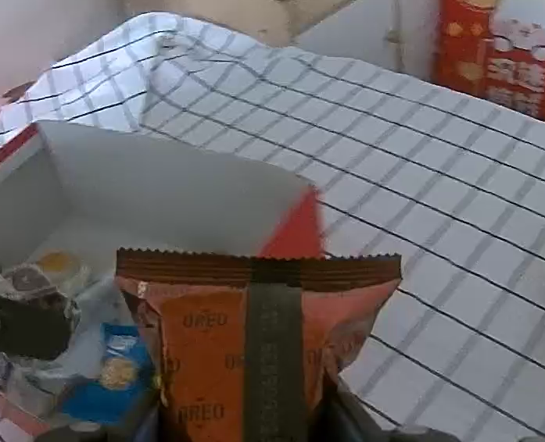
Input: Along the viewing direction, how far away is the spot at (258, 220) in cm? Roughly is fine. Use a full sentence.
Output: The distance from the camera to the spot at (258, 220) comes out to 37 centimetres.
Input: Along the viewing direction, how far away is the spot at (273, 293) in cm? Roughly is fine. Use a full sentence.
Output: The distance from the camera to the spot at (273, 293) comes out to 12 centimetres.
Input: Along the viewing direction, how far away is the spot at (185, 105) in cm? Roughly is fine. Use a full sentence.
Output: The distance from the camera to the spot at (185, 105) comes out to 60 centimetres.
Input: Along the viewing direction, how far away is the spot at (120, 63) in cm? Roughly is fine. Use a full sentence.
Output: The distance from the camera to the spot at (120, 63) comes out to 63 centimetres.
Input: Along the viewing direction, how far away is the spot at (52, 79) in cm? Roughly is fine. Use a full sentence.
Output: The distance from the camera to the spot at (52, 79) comes out to 64 centimetres.
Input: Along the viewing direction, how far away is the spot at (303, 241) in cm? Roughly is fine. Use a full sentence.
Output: The distance from the camera to the spot at (303, 241) comes out to 32 centimetres.
